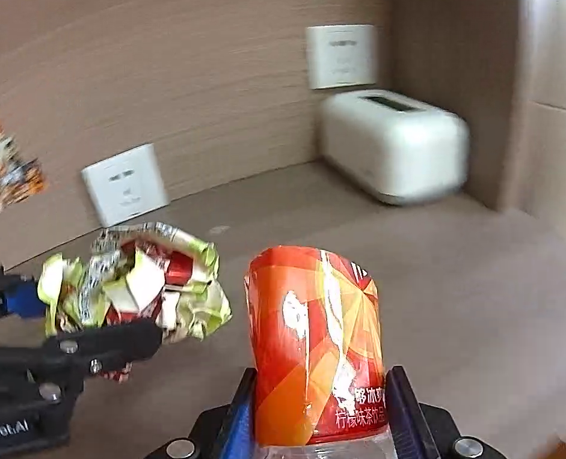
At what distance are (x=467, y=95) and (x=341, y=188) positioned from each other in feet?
0.596

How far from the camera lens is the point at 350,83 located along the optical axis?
1.505 feet

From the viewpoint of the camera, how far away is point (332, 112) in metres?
0.435

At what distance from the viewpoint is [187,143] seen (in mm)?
436

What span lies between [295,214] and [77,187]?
27.1cm

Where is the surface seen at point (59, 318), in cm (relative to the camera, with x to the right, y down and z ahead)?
(-10.3, 3.5, 14.3)

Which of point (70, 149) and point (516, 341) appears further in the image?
point (70, 149)

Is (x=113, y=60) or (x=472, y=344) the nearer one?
(x=472, y=344)

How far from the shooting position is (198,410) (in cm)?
21.1

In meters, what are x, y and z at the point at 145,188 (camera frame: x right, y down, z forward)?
(-0.169, -0.054, 0.434)

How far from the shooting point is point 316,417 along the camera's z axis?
8.9cm

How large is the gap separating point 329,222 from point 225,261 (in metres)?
0.110

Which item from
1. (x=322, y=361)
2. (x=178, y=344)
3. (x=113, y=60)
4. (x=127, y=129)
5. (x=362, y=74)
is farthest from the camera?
(x=362, y=74)

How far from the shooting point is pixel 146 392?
0.745 feet

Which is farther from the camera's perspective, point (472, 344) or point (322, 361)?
point (472, 344)

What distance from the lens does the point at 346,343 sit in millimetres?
101

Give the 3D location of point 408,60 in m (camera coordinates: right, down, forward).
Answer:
(0.151, -0.223, 0.421)

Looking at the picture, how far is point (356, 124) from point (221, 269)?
21.0cm

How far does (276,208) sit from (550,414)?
0.329 metres

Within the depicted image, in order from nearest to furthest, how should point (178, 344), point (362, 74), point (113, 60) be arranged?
1. point (178, 344)
2. point (113, 60)
3. point (362, 74)

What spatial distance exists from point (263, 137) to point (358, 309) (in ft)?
1.274

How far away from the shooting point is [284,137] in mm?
476

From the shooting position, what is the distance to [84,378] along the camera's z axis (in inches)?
4.29
